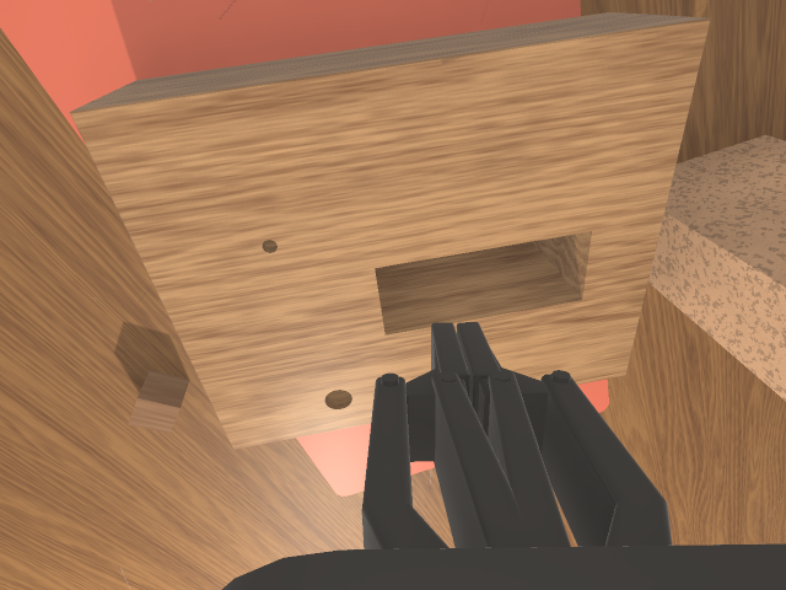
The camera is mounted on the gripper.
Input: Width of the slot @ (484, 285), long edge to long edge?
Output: 0.036 m
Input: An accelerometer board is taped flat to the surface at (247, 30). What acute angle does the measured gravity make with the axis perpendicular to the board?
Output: 0 degrees
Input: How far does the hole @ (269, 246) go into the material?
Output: 0.004 m
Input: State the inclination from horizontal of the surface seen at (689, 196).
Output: 90 degrees
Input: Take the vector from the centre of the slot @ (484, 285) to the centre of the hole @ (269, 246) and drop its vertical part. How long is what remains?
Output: 0.092 m
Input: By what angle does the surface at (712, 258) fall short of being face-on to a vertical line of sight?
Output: 90 degrees
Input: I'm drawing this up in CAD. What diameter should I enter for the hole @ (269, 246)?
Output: 0.006 m
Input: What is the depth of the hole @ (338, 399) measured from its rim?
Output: 0.007 m
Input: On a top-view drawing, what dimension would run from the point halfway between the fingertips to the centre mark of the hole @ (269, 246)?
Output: 0.068 m
